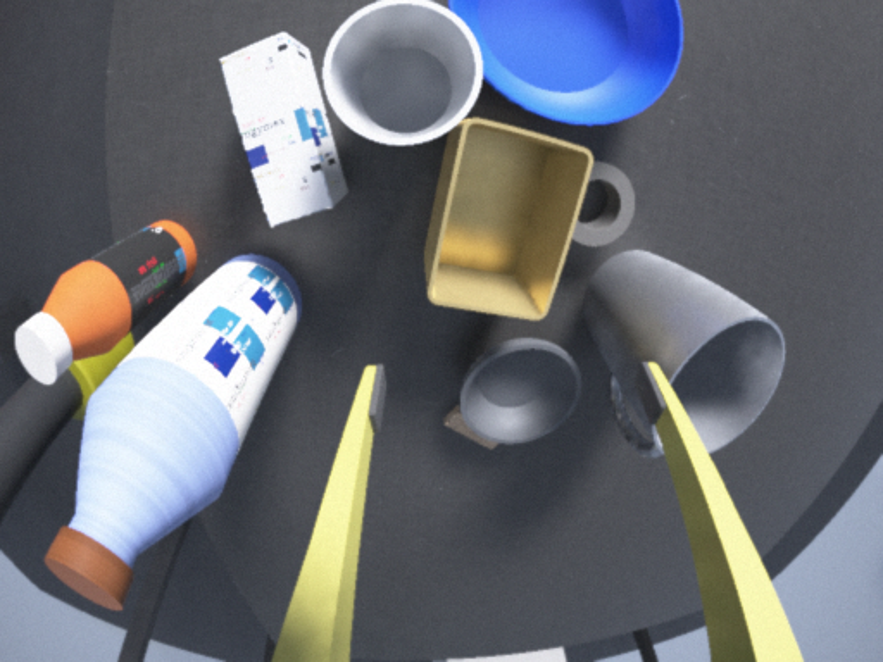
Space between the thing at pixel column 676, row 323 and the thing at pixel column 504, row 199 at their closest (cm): 4.6
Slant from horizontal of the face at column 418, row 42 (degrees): 87
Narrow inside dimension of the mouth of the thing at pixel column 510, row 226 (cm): 5.9
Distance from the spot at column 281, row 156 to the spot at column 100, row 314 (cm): 11.7
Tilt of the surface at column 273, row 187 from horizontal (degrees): 0
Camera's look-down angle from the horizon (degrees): 61
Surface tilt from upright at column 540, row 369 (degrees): 89
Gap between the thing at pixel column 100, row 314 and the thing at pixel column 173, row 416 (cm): 1.7
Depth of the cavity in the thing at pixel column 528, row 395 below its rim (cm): 2.3
